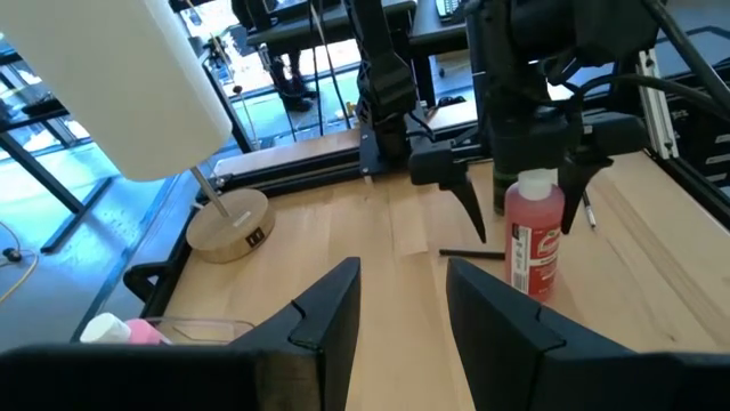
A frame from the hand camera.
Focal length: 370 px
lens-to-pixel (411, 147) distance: 24.5 inches
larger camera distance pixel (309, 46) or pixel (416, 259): pixel (309, 46)
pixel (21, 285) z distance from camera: 82.3 inches
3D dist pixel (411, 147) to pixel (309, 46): 20.5 inches
